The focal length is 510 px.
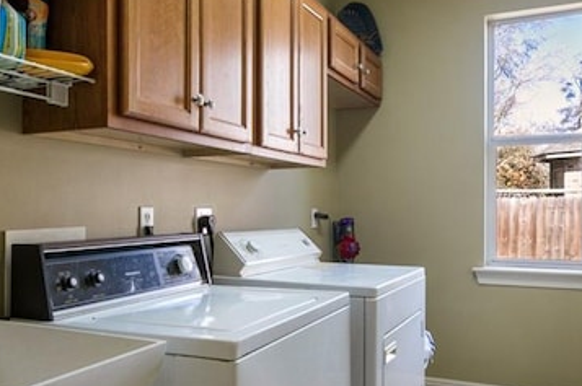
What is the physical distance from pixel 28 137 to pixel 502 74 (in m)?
2.69

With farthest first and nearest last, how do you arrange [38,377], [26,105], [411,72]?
[411,72]
[26,105]
[38,377]

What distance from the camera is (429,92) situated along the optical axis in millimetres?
3194

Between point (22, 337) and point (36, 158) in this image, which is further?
point (36, 158)

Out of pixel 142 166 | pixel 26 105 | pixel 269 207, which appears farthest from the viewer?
pixel 269 207

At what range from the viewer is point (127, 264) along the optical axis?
1555 mm

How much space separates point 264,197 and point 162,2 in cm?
127

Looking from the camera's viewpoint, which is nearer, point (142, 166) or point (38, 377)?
point (38, 377)

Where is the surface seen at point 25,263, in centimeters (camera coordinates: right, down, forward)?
(-67, 18, 133)

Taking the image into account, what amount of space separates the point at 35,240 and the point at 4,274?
0.12 metres

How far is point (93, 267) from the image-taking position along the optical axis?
144 centimetres

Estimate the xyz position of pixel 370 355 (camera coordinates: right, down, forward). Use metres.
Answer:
(0.27, 0.55, 1.69)

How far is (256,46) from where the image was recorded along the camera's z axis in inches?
77.4

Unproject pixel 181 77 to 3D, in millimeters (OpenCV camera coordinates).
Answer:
(-316, -336, 1548)

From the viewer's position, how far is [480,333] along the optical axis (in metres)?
3.01

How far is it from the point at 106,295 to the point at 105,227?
31 cm

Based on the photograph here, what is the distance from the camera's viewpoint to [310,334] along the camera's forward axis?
1.36 m

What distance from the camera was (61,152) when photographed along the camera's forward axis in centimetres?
156

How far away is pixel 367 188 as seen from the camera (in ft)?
11.0

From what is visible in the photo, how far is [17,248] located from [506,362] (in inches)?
106

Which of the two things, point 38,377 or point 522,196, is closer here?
point 38,377

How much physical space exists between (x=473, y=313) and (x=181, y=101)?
2297 mm

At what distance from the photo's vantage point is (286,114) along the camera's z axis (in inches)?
84.1
